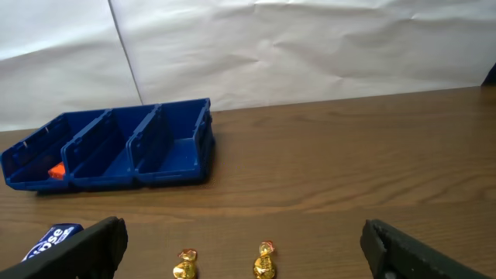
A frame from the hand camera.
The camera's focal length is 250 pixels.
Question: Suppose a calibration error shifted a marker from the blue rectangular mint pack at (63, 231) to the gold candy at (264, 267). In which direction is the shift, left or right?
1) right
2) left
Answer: 1)

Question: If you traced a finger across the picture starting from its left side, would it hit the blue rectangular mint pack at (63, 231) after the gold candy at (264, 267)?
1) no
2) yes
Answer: 1)

